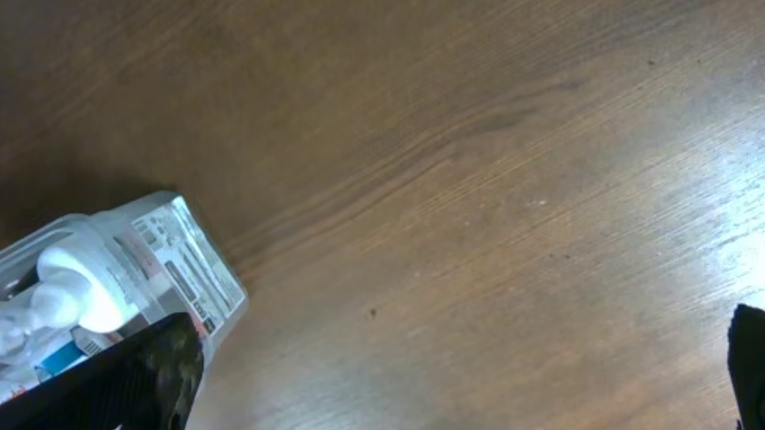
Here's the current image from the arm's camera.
the white bottle near (76, 297) left-right relation to gripper: left
